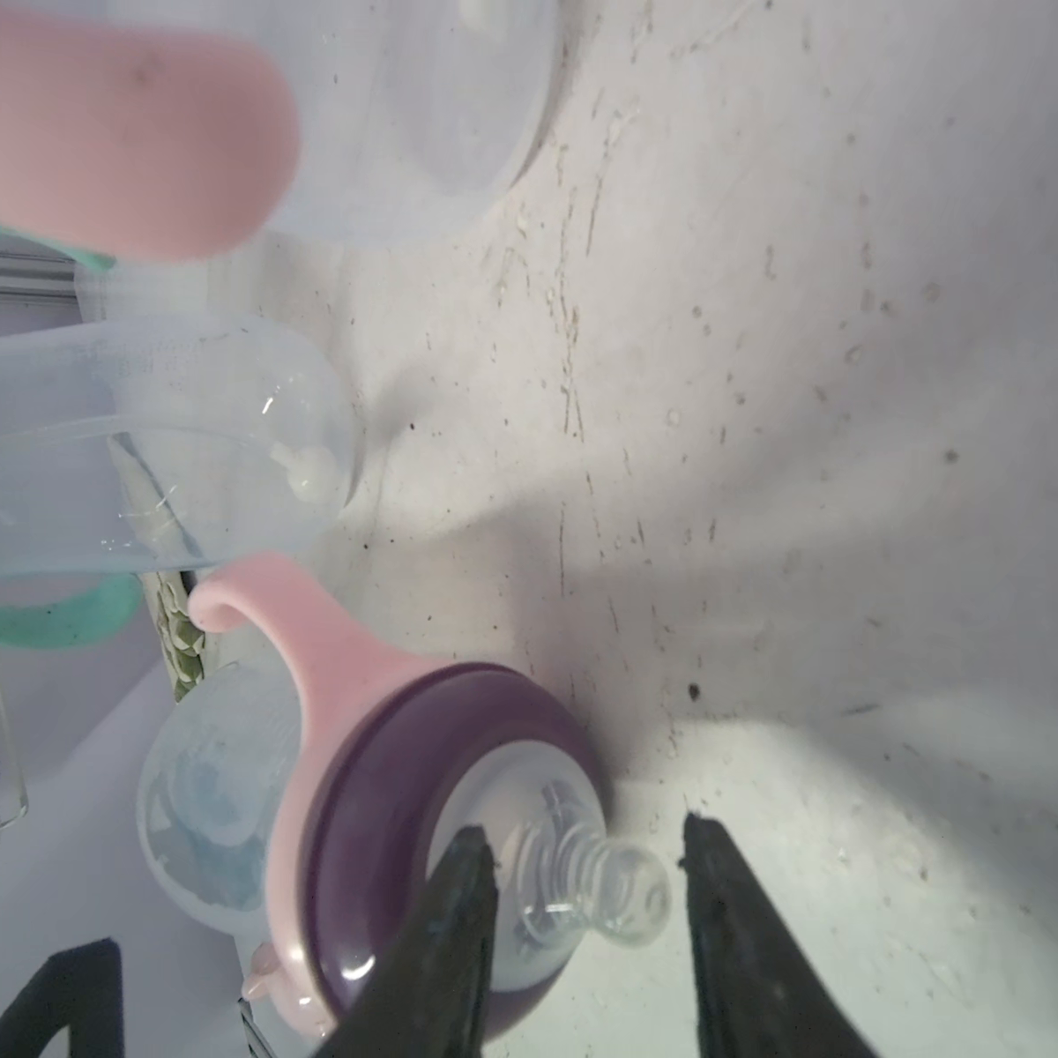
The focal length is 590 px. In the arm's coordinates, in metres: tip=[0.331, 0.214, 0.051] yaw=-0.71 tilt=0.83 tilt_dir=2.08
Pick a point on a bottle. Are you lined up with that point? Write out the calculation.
Bottle: at (303, 839)
Spot straight below the gripper: (717, 756)
Gap right in the image ≈ -0.041 m
Gap up in the image ≈ -0.004 m
Image right, in the arm's axes = (cos(yaw), sin(yaw)) = (cos(-0.71), sin(-0.71)) = (0.758, -0.652)
Image up, in the arm's axes = (-sin(yaw), cos(yaw)) = (0.652, 0.758)
Move = gap right × image right + gap up × image up = -0.041 × (0.758, -0.652) + (-0.004) × (0.652, 0.758) = (-0.034, 0.024) m
Target = tip + move = (0.331, 0.214) + (-0.034, 0.024) = (0.297, 0.238) m
Distance to move = √((-0.034)² + 0.024²) = 0.042 m
Lined up (within 0.02 m)? 0.042 ≥ 0.02, so no
